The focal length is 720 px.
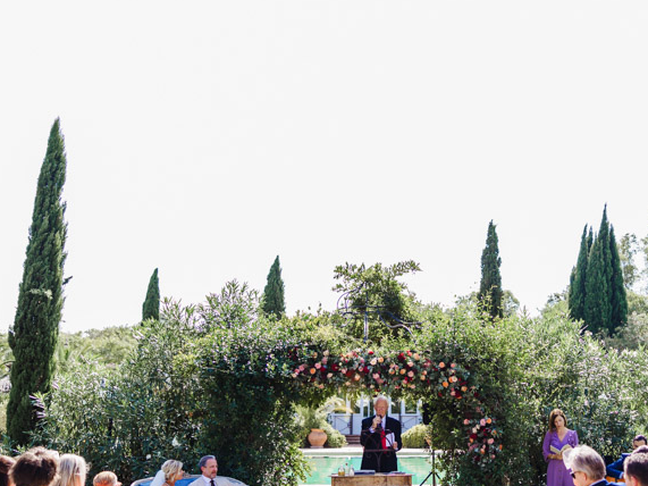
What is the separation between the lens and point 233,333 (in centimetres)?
1036

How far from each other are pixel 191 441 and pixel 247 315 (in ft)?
6.36

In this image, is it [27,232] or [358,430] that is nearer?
[27,232]

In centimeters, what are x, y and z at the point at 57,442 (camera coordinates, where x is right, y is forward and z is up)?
(-375, 1070, -282)

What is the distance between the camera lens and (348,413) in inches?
1391

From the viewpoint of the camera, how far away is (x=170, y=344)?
10.8m

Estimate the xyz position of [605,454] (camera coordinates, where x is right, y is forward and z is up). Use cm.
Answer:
(407, 1015, -306)

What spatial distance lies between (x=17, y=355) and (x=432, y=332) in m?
7.66

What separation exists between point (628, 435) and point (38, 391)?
9836 mm

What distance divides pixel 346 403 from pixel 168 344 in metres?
17.6

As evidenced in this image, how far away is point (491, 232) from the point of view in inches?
1305

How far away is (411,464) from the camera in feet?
65.6

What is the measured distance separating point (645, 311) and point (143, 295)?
2759 centimetres

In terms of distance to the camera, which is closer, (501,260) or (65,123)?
(65,123)

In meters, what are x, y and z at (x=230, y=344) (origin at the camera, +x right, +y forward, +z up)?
(-1.28, 10.28, -1.42)

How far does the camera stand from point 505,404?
32.7ft

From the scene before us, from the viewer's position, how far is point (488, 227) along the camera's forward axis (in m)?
33.3

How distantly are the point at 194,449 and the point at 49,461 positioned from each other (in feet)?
20.8

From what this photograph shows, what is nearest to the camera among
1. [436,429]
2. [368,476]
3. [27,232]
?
[368,476]

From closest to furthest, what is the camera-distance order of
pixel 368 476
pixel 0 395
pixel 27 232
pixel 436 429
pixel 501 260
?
1. pixel 368 476
2. pixel 436 429
3. pixel 27 232
4. pixel 0 395
5. pixel 501 260

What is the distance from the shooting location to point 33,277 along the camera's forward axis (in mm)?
13707

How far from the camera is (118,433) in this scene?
10.4 m

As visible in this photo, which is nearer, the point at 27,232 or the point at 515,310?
the point at 515,310
